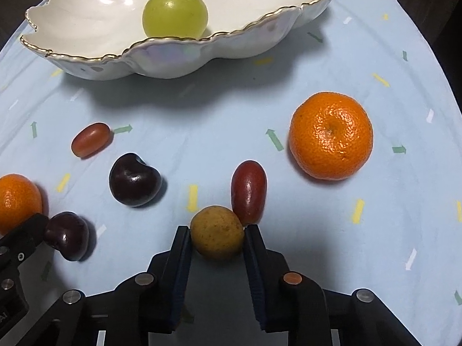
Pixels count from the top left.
<question>What's the minimum gripper opening that fits around the small yellow-brown fruit in mm? A rough figure will do. Number only.</question>
<answer>25</answer>
<question>I need to know which is nearer the camera, the green grape or the white scalloped bowl.</question>
<answer>white scalloped bowl</answer>
<question>depth from camera for the mandarin
Report lengths in mm. A rough figure will do. Number only.</question>
<answer>116</answer>
